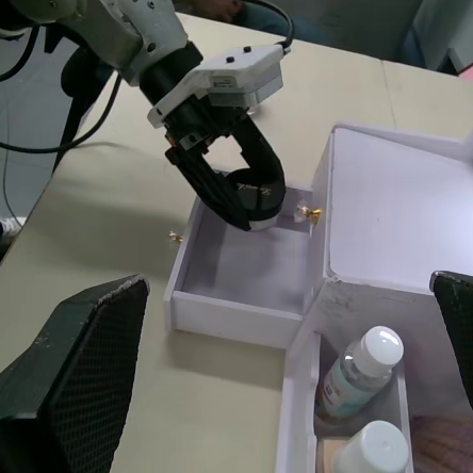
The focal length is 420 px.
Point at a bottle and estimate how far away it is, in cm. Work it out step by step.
Position in the image: (362, 370)
Edges: (340, 357), (376, 393)
Size in the image = sqrt((376 - 340)^2 + (393 - 357)^2) = 51 px
Physical size: about 2.7 cm
Depth = focal length * physical size / size in the image = 420 * 2.7 / 51 = 22.2 cm
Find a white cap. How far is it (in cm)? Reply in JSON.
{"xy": [374, 455], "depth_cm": 18.7}
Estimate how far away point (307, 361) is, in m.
0.271
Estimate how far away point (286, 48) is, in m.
0.273
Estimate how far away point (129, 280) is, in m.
0.095
